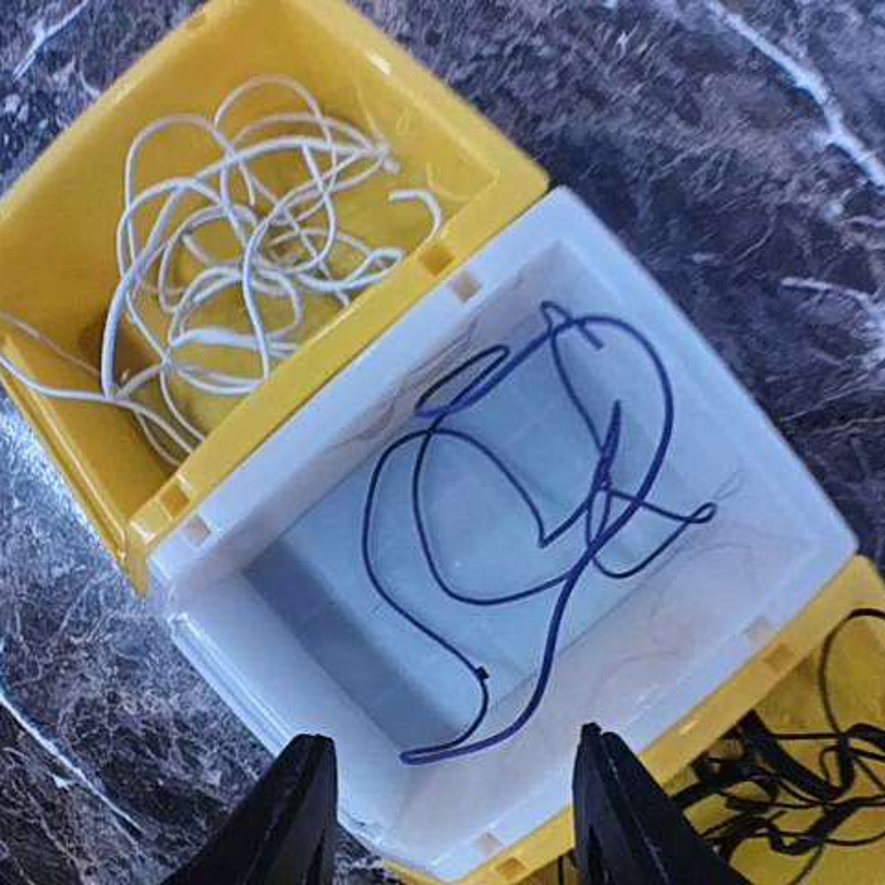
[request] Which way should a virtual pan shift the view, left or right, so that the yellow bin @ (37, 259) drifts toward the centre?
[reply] left
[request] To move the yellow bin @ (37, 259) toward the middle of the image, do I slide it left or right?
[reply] right
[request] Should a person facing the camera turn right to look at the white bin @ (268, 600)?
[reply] yes
